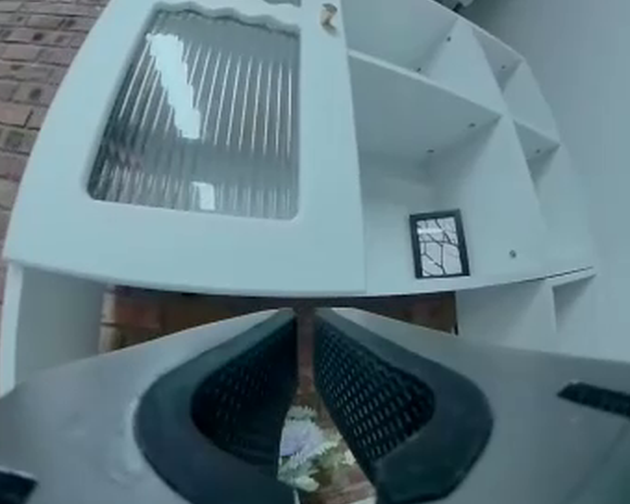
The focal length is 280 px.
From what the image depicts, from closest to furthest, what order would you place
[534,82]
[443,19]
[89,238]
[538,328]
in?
1. [89,238]
2. [538,328]
3. [443,19]
4. [534,82]

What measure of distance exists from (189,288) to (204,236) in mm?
40

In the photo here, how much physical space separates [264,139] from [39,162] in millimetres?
198

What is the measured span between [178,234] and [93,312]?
25.7cm

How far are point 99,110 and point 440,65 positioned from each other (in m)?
0.77

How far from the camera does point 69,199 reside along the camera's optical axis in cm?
16.8

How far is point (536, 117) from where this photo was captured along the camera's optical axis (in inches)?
24.38

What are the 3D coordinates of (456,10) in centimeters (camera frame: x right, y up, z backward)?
(84.2, 128.5, -109.4)

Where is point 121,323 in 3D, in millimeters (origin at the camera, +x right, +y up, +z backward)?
(-325, -139, -433)

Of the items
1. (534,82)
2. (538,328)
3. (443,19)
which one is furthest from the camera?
(534,82)

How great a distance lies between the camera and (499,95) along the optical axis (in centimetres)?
47.5

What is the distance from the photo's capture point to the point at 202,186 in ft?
0.72

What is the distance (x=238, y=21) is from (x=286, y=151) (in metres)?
0.18

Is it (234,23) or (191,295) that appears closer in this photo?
(234,23)

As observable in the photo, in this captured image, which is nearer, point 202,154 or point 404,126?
point 202,154

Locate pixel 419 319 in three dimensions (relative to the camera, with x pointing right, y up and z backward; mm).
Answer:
(246, -167, -669)

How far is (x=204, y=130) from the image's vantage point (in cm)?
22.3

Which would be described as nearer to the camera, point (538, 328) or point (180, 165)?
point (180, 165)

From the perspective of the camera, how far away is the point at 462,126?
50.9 cm

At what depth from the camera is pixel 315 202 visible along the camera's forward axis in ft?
0.79

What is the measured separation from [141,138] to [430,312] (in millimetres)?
695

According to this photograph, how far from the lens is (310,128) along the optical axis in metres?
0.25

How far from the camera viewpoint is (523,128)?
501 mm
